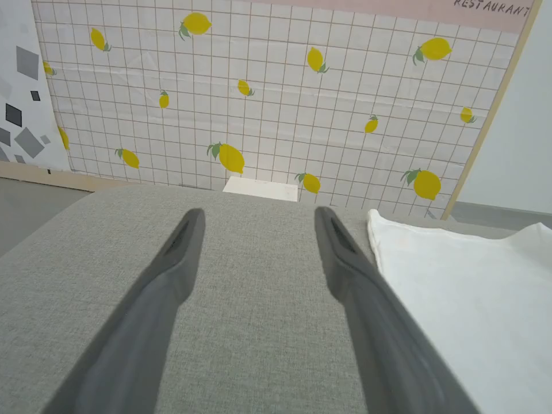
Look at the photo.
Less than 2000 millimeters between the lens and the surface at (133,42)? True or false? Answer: true
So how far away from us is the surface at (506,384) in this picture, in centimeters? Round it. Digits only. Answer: 18
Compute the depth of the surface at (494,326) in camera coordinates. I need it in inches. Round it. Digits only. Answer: 9
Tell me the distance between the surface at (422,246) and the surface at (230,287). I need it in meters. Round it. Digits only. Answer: 0.20
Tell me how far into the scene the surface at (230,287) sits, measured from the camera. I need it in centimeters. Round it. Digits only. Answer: 23
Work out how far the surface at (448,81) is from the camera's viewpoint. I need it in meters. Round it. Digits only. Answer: 0.72
